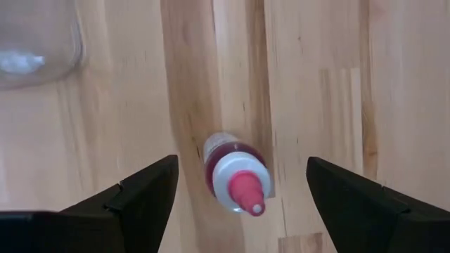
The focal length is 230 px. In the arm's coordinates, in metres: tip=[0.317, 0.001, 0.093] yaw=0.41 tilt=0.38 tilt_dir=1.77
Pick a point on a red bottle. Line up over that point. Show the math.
Red bottle: at (235, 175)
Going straight down, the gripper lands at: (247, 168)
Error right in the picture ≈ -0.006 m
Error up in the picture ≈ -0.002 m
Picture right, in the arm's axes = (cos(yaw), sin(yaw)) = (cos(0.41), sin(0.41)) = (0.917, 0.399)
Picture up, in the arm's axes = (-sin(yaw), cos(yaw)) = (-0.399, 0.917)
Move = error right * picture right + error up * picture up = -0.006 * (0.917, 0.399) + (-0.002) * (-0.399, 0.917) = (-0.005, -0.004) m
Target = tip + move = (0.317, 0.001) + (-0.005, -0.004) = (0.312, -0.003) m
Length of the move = sqrt((-0.005)^2 + (-0.004)^2) = 0.006 m
Lined up already (within 0.02 m)? 0.006 < 0.02, so yes
